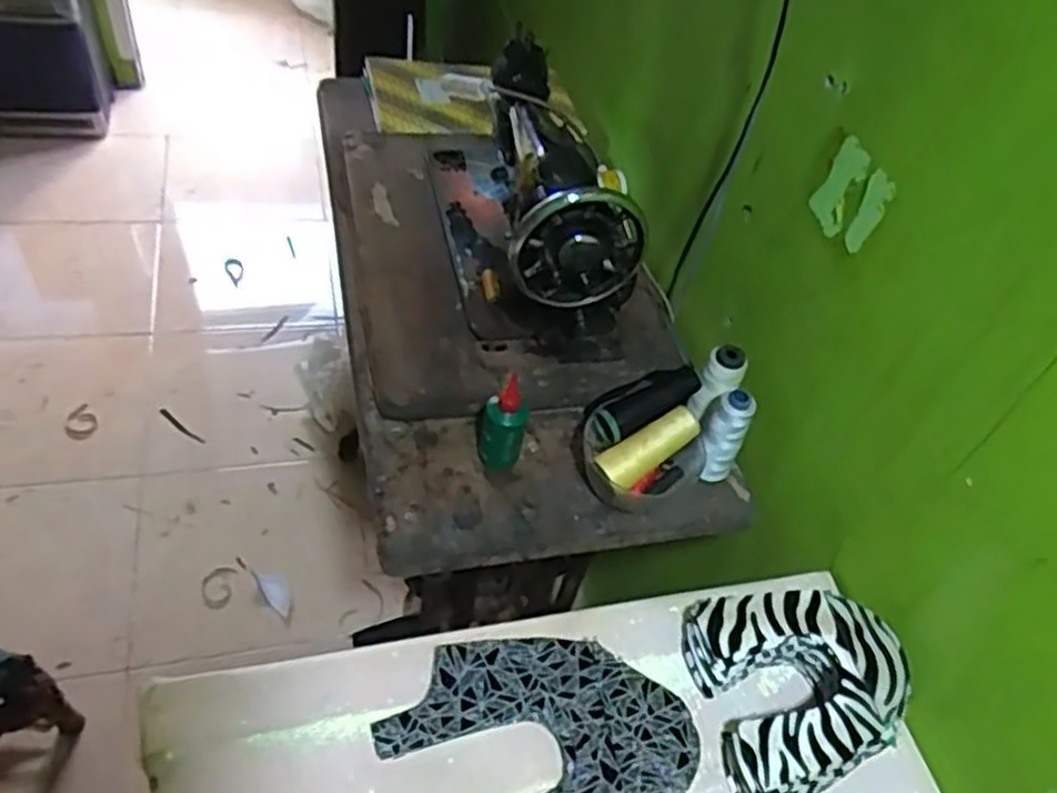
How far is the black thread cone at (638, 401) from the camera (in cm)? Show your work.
Endpoints: (593, 432), (695, 371)
Actual span ≈ 12.1 cm
Apparent span = √((695 - 593)² + (432 - 371)²) = 119 px
Focal length ≈ 820 px
Distance = focal length × actual span / apparent span = 820 × 12.1 / 119 = 83.4 cm
